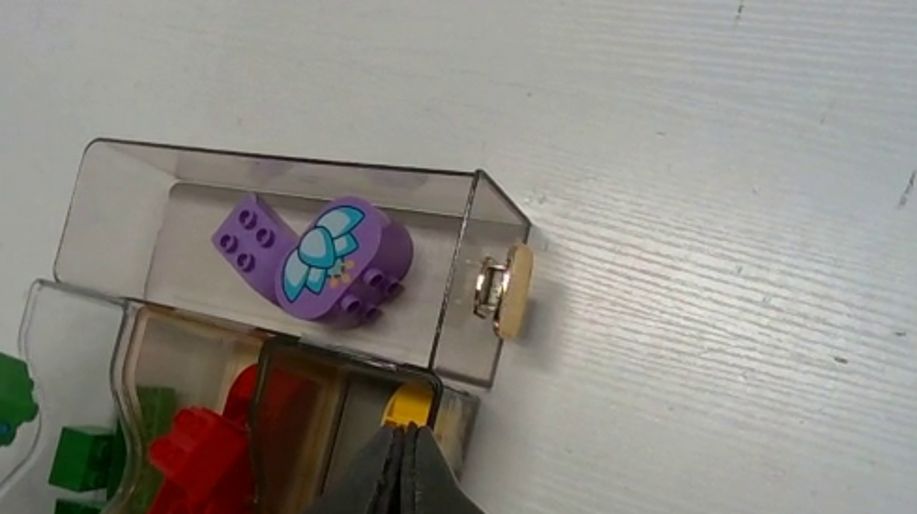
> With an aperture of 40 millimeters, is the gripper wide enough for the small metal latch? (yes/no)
yes
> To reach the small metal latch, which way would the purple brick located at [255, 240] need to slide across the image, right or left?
right
